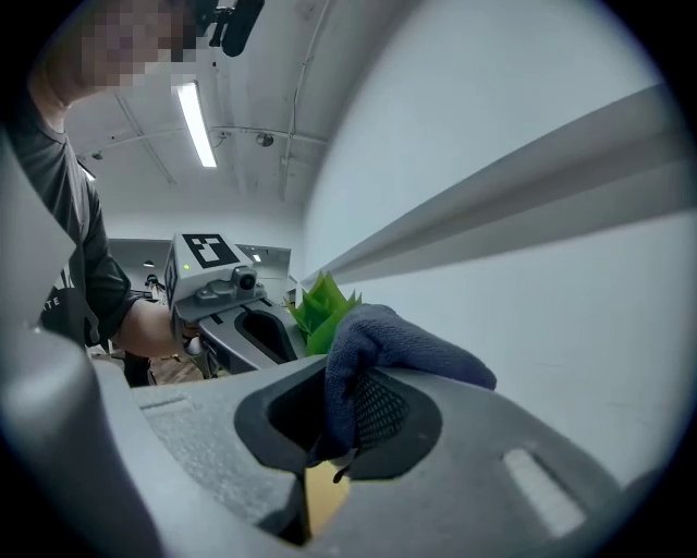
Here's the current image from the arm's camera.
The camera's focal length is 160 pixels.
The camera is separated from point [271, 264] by 536 cm.
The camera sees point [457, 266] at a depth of 47 cm.
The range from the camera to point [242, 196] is 258 cm.
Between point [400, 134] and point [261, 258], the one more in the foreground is point [400, 134].
